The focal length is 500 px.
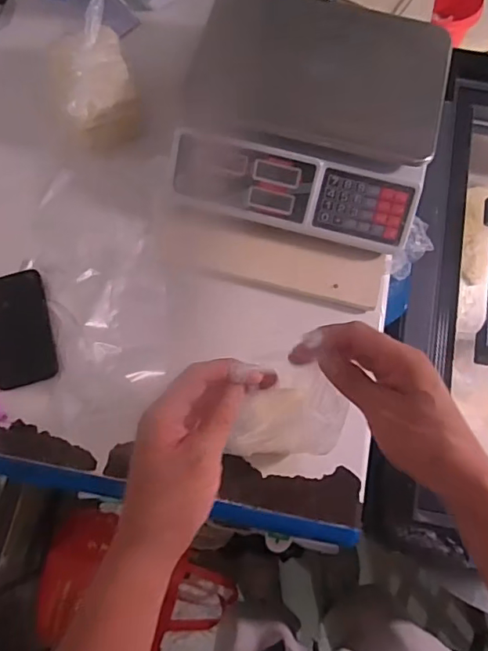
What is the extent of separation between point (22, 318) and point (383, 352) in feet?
1.613

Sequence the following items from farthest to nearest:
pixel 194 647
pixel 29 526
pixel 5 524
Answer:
1. pixel 194 647
2. pixel 29 526
3. pixel 5 524

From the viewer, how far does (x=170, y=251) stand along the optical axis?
0.695 m

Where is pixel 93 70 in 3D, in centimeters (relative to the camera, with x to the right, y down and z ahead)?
(-20.5, -34.8, 67.6)

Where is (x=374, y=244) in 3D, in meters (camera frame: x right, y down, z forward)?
(0.174, -0.109, 0.665)

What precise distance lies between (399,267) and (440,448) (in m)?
0.410

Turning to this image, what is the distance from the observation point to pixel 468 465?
348mm

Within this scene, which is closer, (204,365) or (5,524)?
(204,365)

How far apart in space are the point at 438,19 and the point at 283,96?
1.495m

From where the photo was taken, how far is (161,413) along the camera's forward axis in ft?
1.232

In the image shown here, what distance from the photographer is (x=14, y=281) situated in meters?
0.684

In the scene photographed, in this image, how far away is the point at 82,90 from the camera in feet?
2.212

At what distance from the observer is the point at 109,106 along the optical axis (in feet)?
2.241

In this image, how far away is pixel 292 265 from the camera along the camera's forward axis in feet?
2.267

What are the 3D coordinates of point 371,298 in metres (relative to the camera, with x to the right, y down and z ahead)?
(0.175, -0.037, 0.684)

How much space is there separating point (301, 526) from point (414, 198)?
0.435m

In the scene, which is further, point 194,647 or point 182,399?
point 194,647

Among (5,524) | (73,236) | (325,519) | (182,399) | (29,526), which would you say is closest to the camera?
(182,399)

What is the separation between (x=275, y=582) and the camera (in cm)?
141.4

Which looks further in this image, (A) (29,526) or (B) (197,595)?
(B) (197,595)

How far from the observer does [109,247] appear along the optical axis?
27.60 inches

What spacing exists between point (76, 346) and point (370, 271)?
0.405 m

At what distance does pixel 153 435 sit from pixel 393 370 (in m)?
0.183
